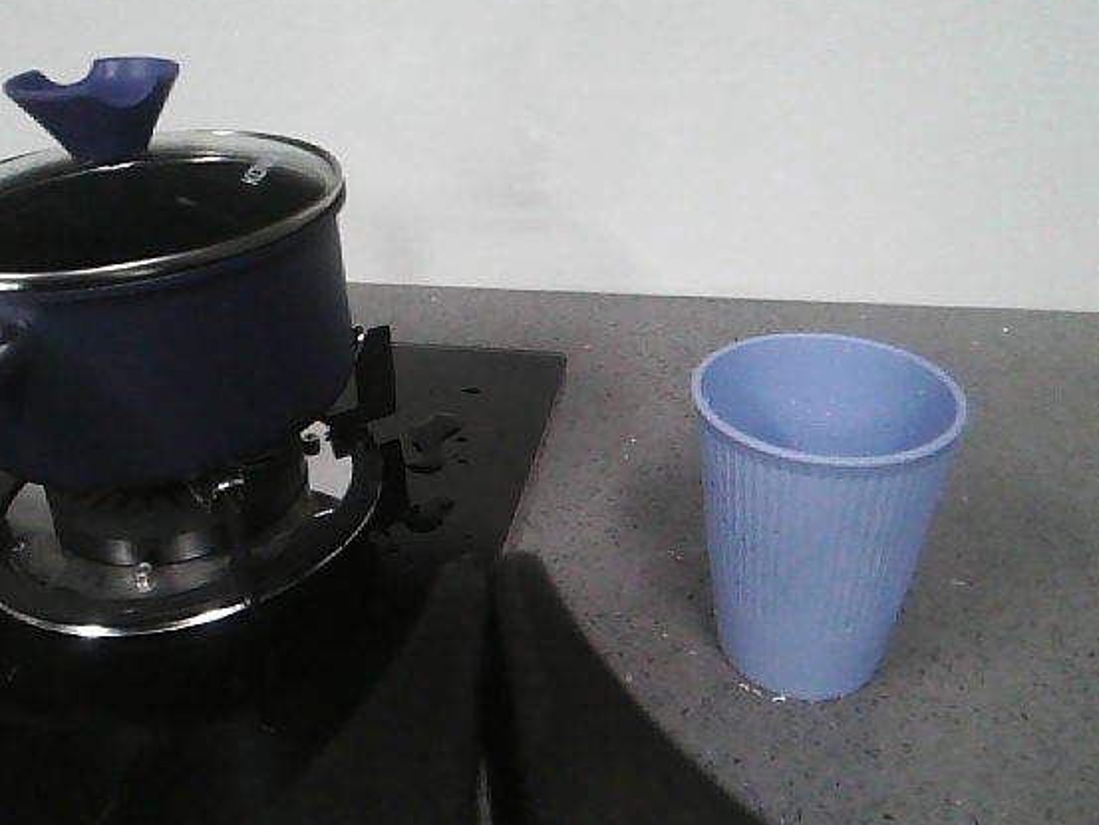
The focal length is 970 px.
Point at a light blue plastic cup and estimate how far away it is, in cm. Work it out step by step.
Position in the image: (831, 430)
Edge pixels: (737, 666), (850, 339)
Apparent size = √((850 - 737)² + (666 - 339)²) = 346 px
Actual size ≈ 11.8 cm
Distance from the camera = focal length · actual size / apparent size = 970 · 11.8 / 346 = 33.1 cm
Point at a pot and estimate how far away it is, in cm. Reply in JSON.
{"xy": [138, 317], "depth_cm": 31.8}
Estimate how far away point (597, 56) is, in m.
0.57
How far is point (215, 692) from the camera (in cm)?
33.7
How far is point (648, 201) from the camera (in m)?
0.60
